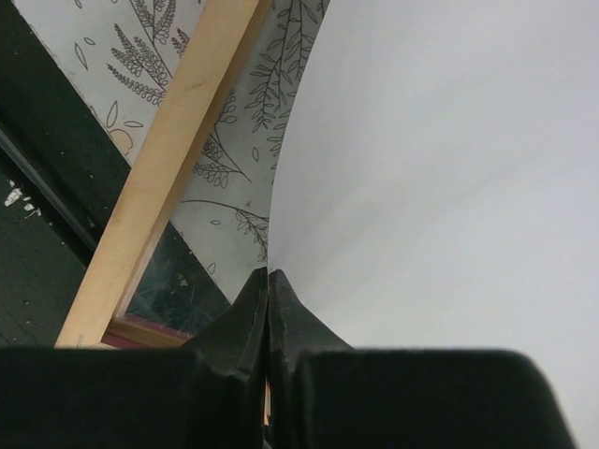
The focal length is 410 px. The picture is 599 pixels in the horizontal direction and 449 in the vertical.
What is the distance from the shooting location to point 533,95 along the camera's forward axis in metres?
0.186

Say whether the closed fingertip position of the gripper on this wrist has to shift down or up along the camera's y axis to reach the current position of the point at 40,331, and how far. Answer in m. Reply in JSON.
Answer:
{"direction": "down", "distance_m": 0.026}

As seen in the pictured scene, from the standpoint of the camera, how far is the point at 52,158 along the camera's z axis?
6.44 inches

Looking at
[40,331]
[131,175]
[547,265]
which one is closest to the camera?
[131,175]

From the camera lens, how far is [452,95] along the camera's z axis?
17.8 cm

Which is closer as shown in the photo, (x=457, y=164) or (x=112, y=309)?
(x=112, y=309)

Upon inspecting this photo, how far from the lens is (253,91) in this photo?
161mm

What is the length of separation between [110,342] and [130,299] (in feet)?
0.061

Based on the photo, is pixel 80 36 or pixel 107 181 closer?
pixel 80 36

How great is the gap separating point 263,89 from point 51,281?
118mm

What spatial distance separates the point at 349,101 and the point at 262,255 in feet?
0.249

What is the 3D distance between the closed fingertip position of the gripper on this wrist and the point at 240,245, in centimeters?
3.5

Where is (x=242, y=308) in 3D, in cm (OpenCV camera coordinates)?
(-1.5, 2.1, 10.3)

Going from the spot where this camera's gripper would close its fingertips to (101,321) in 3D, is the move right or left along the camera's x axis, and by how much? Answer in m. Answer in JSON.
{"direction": "left", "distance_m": 0.065}

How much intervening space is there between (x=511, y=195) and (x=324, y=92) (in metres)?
0.108

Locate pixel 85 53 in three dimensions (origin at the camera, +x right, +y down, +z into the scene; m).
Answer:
(-0.078, -0.063, 0.143)

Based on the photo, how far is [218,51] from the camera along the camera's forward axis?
0.135m

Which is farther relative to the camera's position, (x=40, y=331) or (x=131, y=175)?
(x=40, y=331)

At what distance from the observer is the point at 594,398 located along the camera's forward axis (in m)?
0.261

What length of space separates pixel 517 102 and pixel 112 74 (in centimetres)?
17.0

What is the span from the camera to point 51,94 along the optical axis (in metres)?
0.155

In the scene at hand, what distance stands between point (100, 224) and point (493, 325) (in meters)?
0.206

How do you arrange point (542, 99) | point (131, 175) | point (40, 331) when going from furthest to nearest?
point (542, 99) > point (40, 331) > point (131, 175)

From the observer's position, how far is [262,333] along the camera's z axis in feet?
0.288

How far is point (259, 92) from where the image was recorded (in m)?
0.162

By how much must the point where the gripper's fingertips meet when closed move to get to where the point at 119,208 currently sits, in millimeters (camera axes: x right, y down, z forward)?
(-53, -26, -8)

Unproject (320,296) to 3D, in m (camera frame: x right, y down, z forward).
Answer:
(0.009, 0.033, 0.188)
